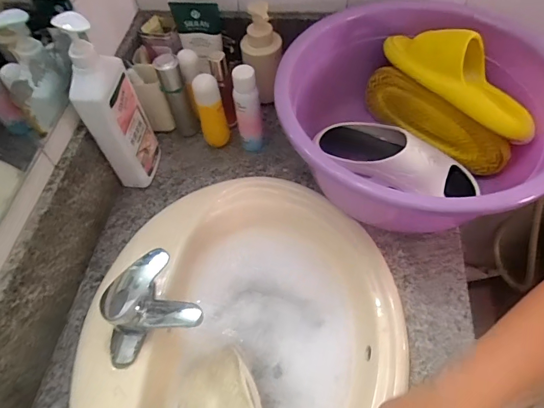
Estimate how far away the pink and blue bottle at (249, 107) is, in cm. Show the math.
Opposite edges: (240, 64), (254, 151)
True size across the line of sight ≈ 15.4 cm
Apparent size = sqrt((254 - 240)^2 + (151 - 64)^2) = 88 px
Focal length ≈ 400 px
Depth = focal length * true size / apparent size = 400 * 15.4 / 88 = 70.0 cm
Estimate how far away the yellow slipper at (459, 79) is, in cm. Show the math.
Opposite edges: (388, 37), (534, 135)
True size across the line of sight ≈ 27.8 cm
Apparent size = sqrt((534 - 388)^2 + (135 - 37)^2) = 176 px
Depth = focal length * true size / apparent size = 400 * 27.8 / 176 = 63.2 cm
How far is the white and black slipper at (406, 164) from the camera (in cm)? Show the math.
Opposite edges: (322, 129), (478, 195)
True size across the line of sight ≈ 27.9 cm
Apparent size = sqrt((478 - 322)^2 + (195 - 129)^2) = 169 px
Depth = focal length * true size / apparent size = 400 * 27.9 / 169 = 66.0 cm
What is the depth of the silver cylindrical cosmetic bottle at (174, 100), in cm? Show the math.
Opposite edges: (162, 54), (191, 136)
True size across the line of sight ≈ 16.1 cm
Apparent size = sqrt((191 - 162)^2 + (136 - 54)^2) = 87 px
Depth = focal length * true size / apparent size = 400 * 16.1 / 87 = 74.0 cm
